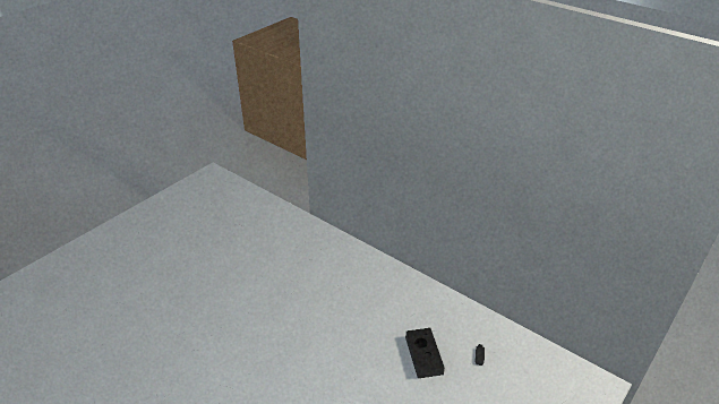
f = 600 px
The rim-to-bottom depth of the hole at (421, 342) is 0.013 m.
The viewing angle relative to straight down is 53°.
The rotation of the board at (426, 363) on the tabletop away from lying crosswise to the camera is 80°.
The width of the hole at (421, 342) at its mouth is 0.022 m.
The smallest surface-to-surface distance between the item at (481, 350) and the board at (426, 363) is 0.060 m.
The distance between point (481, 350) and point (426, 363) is 0.108 m.
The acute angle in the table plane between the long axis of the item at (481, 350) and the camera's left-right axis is 79°.
